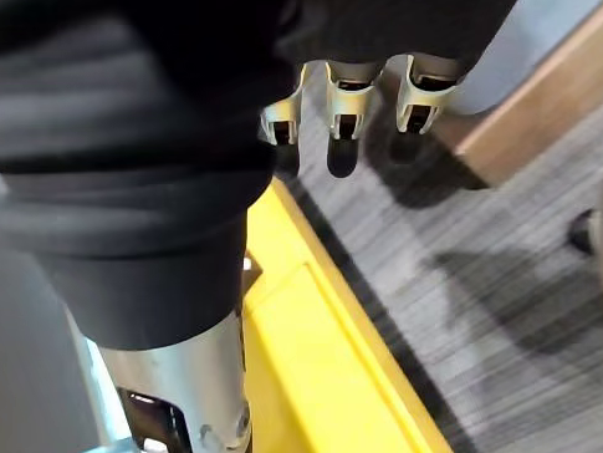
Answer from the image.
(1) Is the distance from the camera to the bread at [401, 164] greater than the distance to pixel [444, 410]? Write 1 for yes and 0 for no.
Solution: Not found
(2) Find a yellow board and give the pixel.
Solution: [321, 405]
